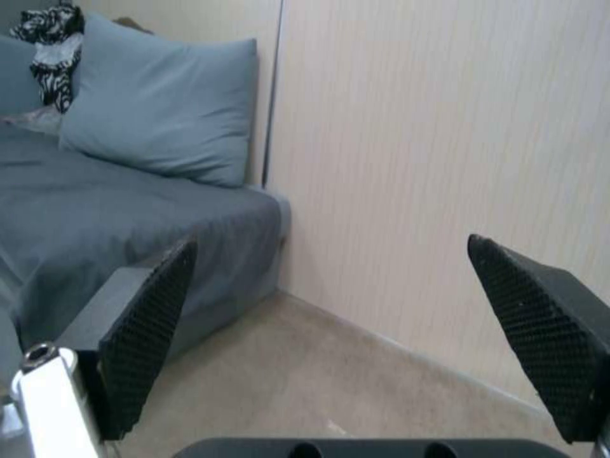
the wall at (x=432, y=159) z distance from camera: 0.94 m.
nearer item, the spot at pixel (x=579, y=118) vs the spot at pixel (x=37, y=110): The spot at pixel (x=579, y=118).
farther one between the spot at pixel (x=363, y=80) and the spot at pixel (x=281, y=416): The spot at pixel (x=363, y=80).
